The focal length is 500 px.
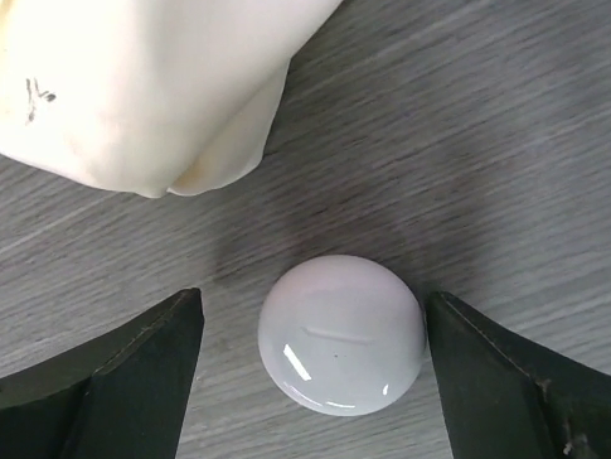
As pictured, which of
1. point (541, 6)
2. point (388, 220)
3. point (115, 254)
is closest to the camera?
point (541, 6)

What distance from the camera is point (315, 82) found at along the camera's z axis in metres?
0.136

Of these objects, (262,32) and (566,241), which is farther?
(566,241)

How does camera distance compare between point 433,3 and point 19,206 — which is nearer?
point 433,3

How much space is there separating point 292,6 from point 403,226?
0.068 meters

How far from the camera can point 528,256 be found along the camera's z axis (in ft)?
0.458

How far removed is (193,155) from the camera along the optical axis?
118 mm

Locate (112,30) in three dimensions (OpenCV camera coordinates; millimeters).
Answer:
(-37, -39, 98)

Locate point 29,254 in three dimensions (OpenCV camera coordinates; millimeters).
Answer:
(-94, 8, 170)

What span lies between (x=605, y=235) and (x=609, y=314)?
0.025 meters

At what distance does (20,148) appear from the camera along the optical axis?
0.115 meters

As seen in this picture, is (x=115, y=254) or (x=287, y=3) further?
(x=115, y=254)

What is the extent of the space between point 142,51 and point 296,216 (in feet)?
0.212

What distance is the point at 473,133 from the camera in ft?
0.434

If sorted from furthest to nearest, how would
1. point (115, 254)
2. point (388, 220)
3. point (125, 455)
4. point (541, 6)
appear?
point (115, 254) > point (388, 220) > point (541, 6) > point (125, 455)

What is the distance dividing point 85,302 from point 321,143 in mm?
100

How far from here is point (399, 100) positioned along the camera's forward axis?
0.437 ft

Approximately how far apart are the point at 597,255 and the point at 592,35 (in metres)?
0.058

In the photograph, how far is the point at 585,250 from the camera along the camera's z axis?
0.136m

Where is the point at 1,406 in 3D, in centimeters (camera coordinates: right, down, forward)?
(-3.9, 2.3, 6.3)

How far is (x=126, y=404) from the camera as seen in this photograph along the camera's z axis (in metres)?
0.094

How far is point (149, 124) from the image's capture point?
10.8 centimetres

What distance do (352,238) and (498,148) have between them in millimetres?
48
